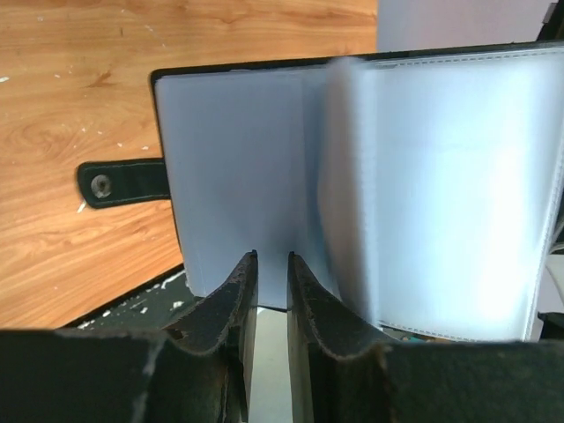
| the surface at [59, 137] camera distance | 12.1 in |
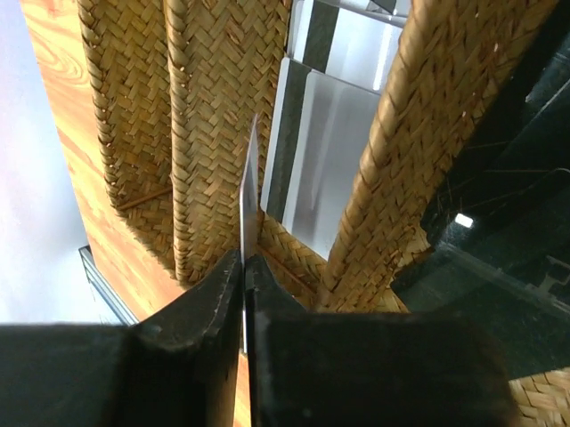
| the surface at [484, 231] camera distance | 5.3 in |
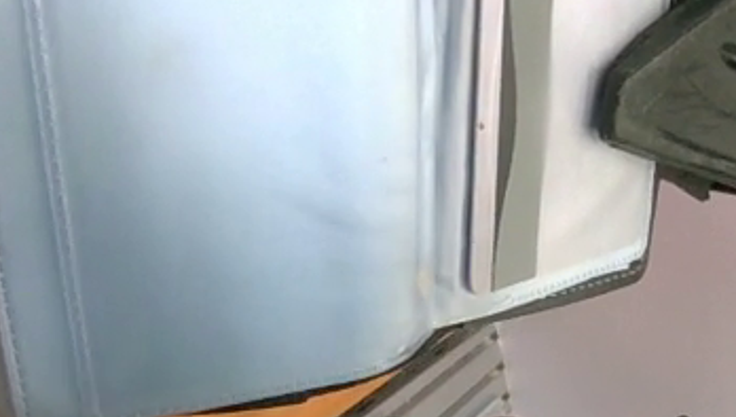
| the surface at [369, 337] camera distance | 5.4 in |
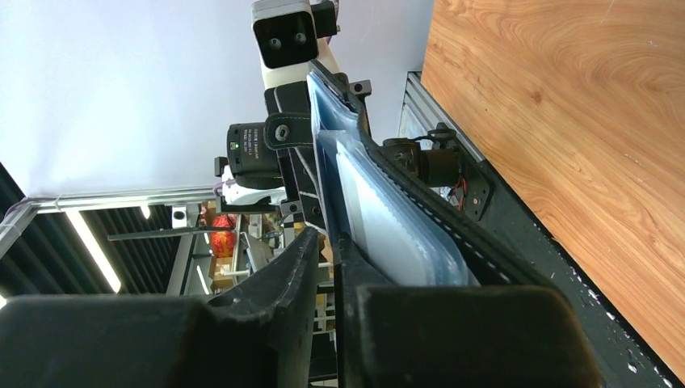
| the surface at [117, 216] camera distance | 140.6 in |
